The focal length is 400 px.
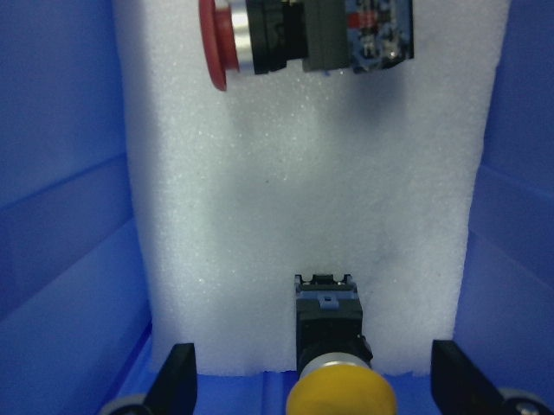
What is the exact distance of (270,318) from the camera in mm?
211

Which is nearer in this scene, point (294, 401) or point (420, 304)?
point (294, 401)

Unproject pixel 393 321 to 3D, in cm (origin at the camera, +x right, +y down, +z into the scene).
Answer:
(6.0, 5.9, 21.1)

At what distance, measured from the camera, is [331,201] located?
193mm

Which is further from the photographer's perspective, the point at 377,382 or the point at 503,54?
the point at 503,54

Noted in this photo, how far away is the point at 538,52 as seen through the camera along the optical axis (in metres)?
0.150

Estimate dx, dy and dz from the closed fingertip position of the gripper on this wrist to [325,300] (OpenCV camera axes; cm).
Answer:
(0.9, -1.6, 2.3)

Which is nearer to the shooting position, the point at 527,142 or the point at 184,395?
the point at 184,395

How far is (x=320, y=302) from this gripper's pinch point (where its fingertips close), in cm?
2.6

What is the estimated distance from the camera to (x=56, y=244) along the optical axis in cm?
14.1

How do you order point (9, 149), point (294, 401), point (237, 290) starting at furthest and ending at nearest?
point (237, 290) → point (294, 401) → point (9, 149)

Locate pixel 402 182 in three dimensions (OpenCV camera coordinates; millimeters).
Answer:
(59, -12, 190)

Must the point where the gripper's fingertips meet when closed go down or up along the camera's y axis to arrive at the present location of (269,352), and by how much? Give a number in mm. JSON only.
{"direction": "down", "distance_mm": 20}

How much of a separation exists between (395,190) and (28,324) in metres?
0.156

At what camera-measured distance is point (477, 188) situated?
188 mm

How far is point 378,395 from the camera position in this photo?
0.438 feet

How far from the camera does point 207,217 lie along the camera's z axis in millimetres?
195

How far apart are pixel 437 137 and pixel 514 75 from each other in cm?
3.8

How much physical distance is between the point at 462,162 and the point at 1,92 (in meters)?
0.181

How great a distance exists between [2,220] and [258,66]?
0.328ft

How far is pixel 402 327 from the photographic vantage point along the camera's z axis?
0.212m

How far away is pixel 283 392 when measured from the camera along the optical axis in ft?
0.703

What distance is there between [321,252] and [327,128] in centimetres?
6.1

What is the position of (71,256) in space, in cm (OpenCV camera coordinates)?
(-7.8, 1.8, 15.0)

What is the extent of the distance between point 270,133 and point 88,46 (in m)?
0.081

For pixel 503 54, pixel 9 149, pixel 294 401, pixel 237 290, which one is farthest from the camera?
pixel 237 290

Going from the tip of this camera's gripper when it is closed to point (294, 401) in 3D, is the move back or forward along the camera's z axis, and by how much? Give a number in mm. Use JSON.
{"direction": "back", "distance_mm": 23}
